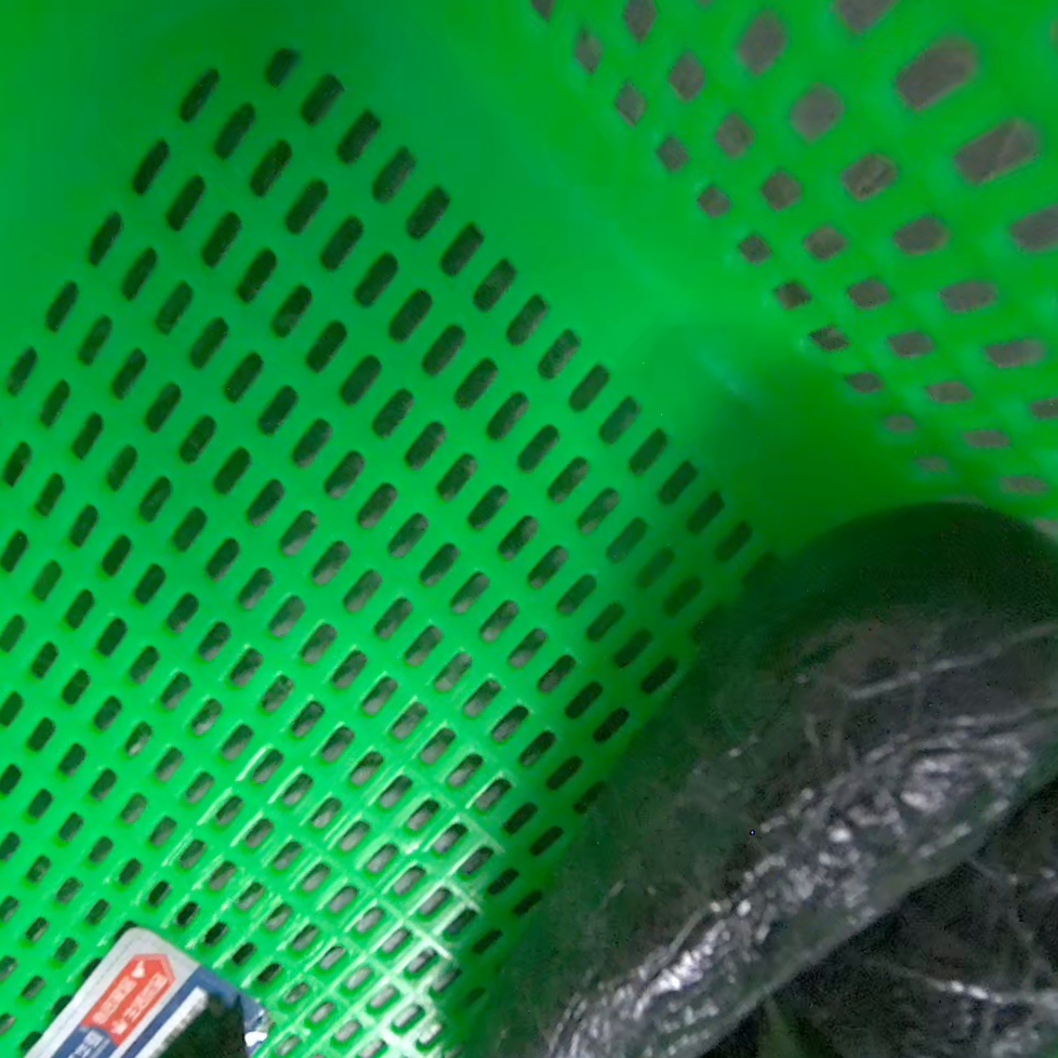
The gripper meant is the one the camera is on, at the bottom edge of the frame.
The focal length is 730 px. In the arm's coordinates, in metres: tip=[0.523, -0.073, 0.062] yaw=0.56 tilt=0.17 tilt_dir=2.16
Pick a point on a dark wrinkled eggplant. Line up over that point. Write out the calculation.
Dark wrinkled eggplant: pixel (898, 688)
Going straight down, the gripper lands at: (517, 852)
Gap right in the image ≈ 0.046 m
Gap up in the image ≈ 0.045 m
Image right, in the arm's axes = (cos(yaw), sin(yaw)) = (cos(0.56), sin(0.56)) = (0.847, 0.531)
Image up, in the arm's axes = (-sin(yaw), cos(yaw)) = (-0.531, 0.847)
Move = gap right × image right + gap up × image up = 0.046 × (0.847, 0.531) + 0.045 × (-0.531, 0.847) = (0.015, 0.063) m
Goal = tip + move = (0.523, -0.073) + (0.015, 0.063) = (0.538, -0.010) m
Distance to move = √(0.015² + 0.063²) = 0.065 m
Already lined up (within 0.02 m)? 0.065 ≥ 0.02, so no
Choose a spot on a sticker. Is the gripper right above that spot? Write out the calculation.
Sticker: pixel (148, 990)
Going straight down, the gripper lands at: (517, 852)
Gap right in the image ≈ -0.072 m
Gap up in the image ≈ -0.029 m
Image right, in the arm's axes = (cos(yaw), sin(yaw)) = (cos(0.56), sin(0.56)) = (0.847, 0.531)
Image up, in the arm's axes = (-sin(yaw), cos(yaw)) = (-0.531, 0.847)
Move = gap right × image right + gap up × image up = -0.072 × (0.847, 0.531) + (-0.029) × (-0.531, 0.847) = (-0.046, -0.063) m
Goal = tip + move = (0.523, -0.073) + (-0.046, -0.063) = (0.477, -0.136) m
Distance to move = √((-0.046)² + (-0.063)²) = 0.078 m
Lined up (within 0.02 m)? 0.078 ≥ 0.02, so no
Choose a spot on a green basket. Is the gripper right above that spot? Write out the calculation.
Green basket: pixel (176, 408)
Going straight down, the gripper lands at: (517, 852)
Gap right in the image ≈ -0.052 m
Gap up in the image ≈ 0.074 m
Image right, in the arm's axes = (cos(yaw), sin(yaw)) = (cos(0.56), sin(0.56)) = (0.847, 0.531)
Image up, in the arm's axes = (-sin(yaw), cos(yaw)) = (-0.531, 0.847)
Move = gap right × image right + gap up × image up = -0.052 × (0.847, 0.531) + 0.074 × (-0.531, 0.847) = (-0.083, 0.035) m
Goal = tip + move = (0.523, -0.073) + (-0.083, 0.035) = (0.440, -0.038) m
Distance to move = √((-0.083)² + 0.035²) = 0.090 m
Lined up (within 0.02 m)? 0.090 ≥ 0.02, so no
